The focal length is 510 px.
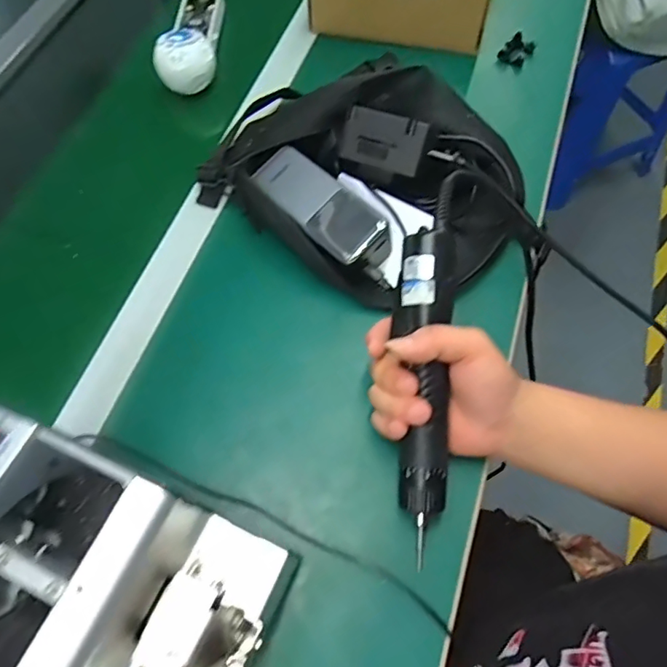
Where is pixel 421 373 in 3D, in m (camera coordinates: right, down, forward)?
(0.063, 0.028, 0.361)

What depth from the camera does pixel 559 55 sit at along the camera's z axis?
1.880ft

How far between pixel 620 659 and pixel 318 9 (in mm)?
650

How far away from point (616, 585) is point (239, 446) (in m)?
0.27

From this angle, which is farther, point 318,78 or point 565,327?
point 565,327

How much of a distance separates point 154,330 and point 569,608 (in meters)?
0.37

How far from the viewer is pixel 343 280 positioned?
1.450ft

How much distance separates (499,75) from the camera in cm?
58.6

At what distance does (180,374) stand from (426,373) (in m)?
0.20

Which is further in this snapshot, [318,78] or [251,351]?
[318,78]

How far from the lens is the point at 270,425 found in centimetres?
41.2

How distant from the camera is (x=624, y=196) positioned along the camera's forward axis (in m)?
1.46

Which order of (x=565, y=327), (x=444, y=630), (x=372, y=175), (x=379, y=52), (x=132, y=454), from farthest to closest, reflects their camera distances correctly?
(x=565, y=327) > (x=379, y=52) > (x=372, y=175) > (x=132, y=454) > (x=444, y=630)

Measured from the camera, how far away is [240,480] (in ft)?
1.28

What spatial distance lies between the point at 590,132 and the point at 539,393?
1.20 metres

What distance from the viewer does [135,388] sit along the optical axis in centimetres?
41.8

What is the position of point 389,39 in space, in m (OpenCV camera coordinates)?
(0.066, -0.346, 0.598)

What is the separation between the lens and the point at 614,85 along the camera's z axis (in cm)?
115.5

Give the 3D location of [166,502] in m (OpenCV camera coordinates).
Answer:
(-0.082, 0.083, 0.249)

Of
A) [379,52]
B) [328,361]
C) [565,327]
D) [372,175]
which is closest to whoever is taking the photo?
[328,361]

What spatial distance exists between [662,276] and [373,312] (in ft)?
3.76

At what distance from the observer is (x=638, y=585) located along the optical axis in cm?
28.0

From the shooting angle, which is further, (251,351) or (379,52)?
(379,52)
